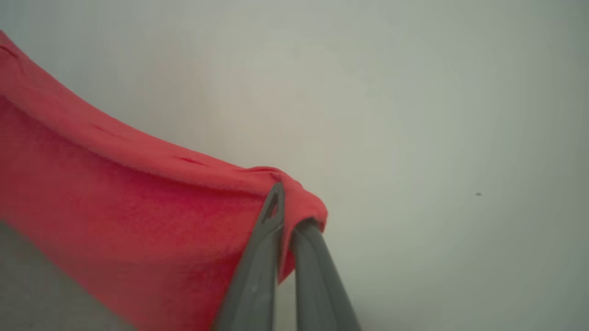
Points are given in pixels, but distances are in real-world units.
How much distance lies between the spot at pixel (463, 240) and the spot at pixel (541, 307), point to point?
17.0 cm
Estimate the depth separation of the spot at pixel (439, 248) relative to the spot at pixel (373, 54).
5.7 cm
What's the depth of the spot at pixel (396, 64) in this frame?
33.5 cm
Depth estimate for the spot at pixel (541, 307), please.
35.1 cm
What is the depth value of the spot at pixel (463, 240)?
38.5 cm
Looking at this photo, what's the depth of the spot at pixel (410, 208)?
39.6 cm
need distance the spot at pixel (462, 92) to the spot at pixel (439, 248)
26.3 cm
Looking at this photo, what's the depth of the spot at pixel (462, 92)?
31.6 cm
